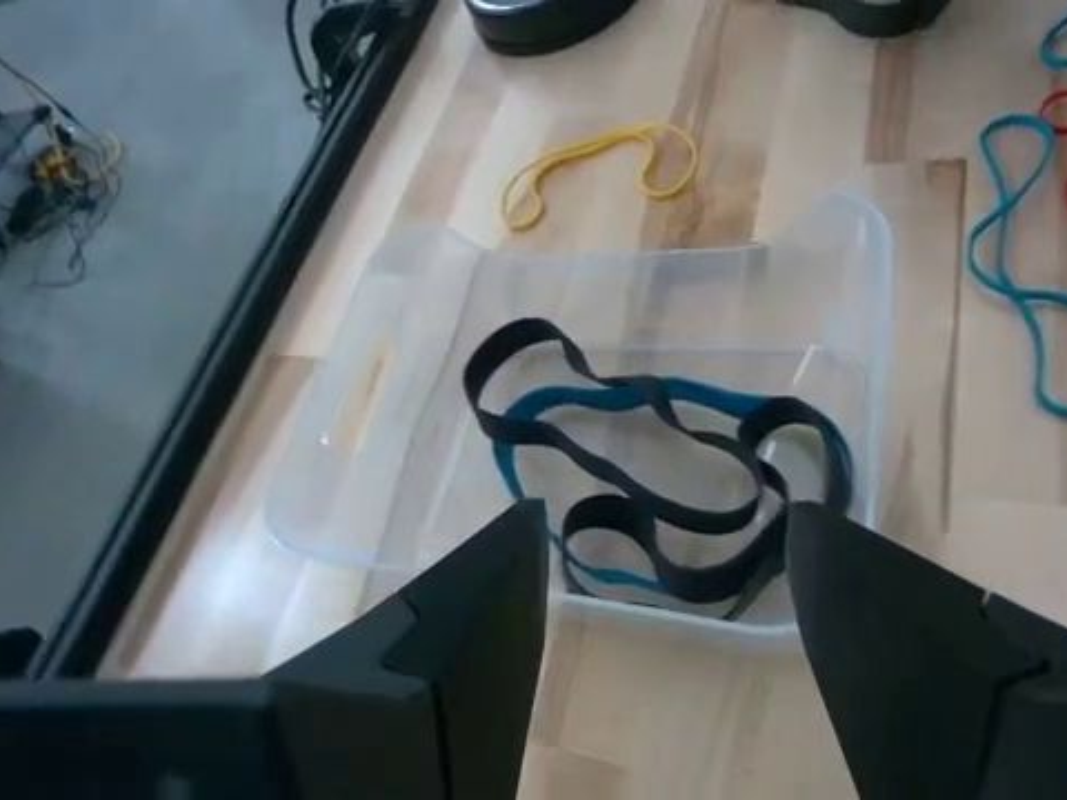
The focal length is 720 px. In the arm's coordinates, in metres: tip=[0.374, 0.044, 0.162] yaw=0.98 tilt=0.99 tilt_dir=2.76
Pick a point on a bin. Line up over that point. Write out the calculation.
Bin: pixel (863, 243)
Spot straight below the gripper: (783, 728)
Error right in the image ≈ 0.063 m
Error up in the image ≈ 0.186 m
Image right, in the arm's axes = (cos(yaw), sin(yaw)) = (cos(0.98), sin(0.98)) = (0.557, 0.830)
Image up, in the arm's axes = (-sin(yaw), cos(yaw)) = (-0.830, 0.557)
Move = error right · image right + error up · image up = 0.063 · (0.557, 0.830) + 0.186 · (-0.830, 0.557) = (-0.119, 0.156) m
Target = tip + move = (0.374, 0.044) + (-0.119, 0.156) = (0.255, 0.200) m
Distance to move = √((-0.119)² + 0.156²) = 0.196 m
Already lined up (within 0.02 m)? 0.196 ≥ 0.02, so no
